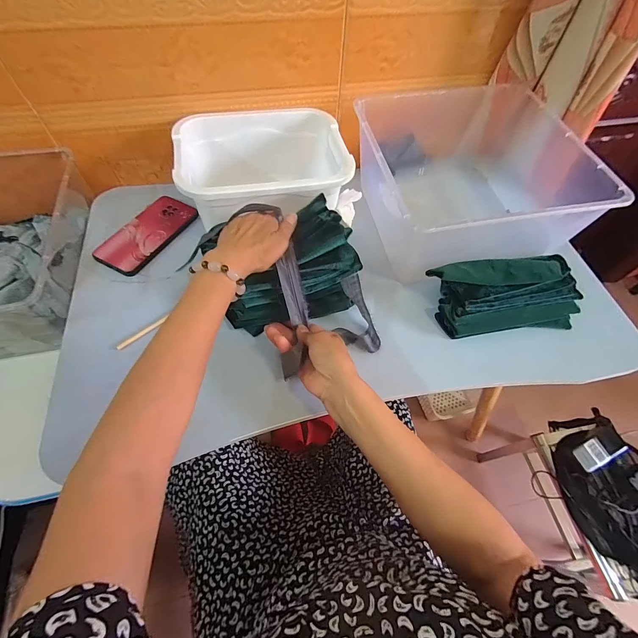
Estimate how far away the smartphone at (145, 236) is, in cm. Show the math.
Edges: (108, 267), (186, 203)
Actual span across the line of sight ≈ 16.2 cm
Span in pixels = sqrt((186 - 108)^2 + (267 - 203)^2) = 101 px
Focal length ≈ 330 px
Distance = focal length * actual span / span in pixels = 330 * 16.2 / 101 = 52.9 cm
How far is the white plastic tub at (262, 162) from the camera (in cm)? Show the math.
Edges: (172, 178), (347, 148)
Actual span across the line of sight ≈ 28.7 cm
Span in pixels = sqrt((347 - 172)^2 + (178 - 148)^2) = 178 px
Distance = focal length * actual span / span in pixels = 330 * 28.7 / 178 = 53.2 cm
